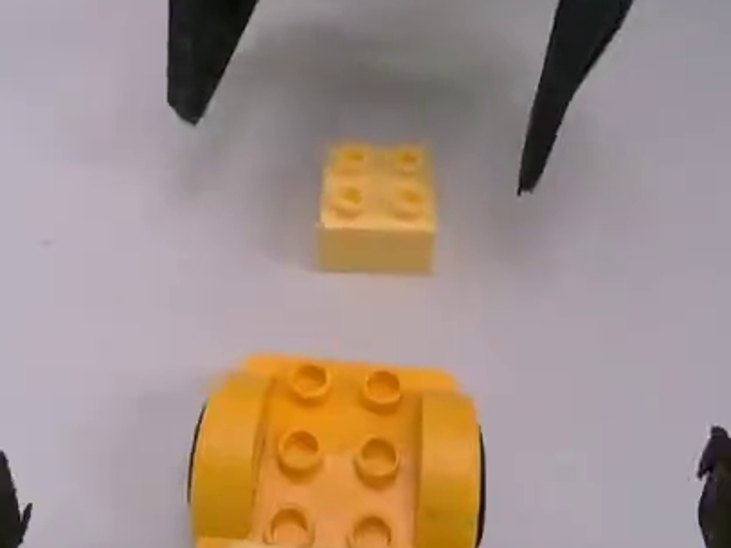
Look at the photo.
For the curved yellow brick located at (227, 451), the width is 1.3 centimeters.
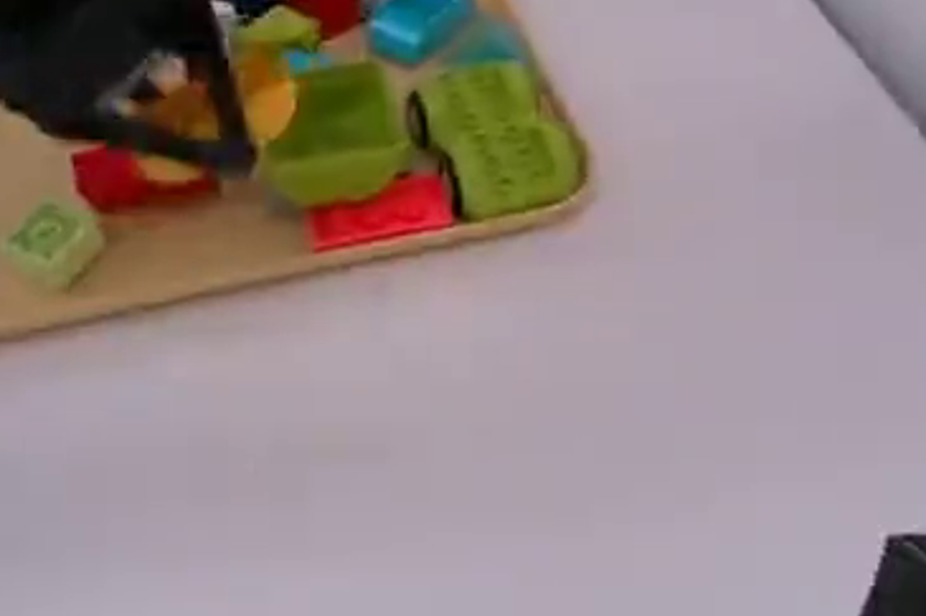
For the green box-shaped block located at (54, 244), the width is 3.9 centimeters.
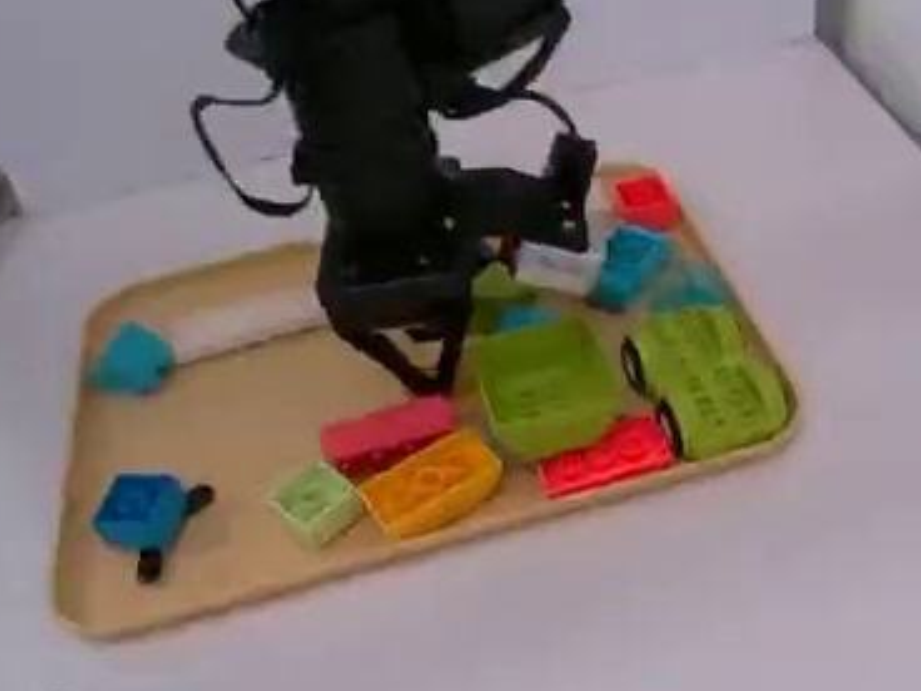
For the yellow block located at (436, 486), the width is 3.8 centimeters.
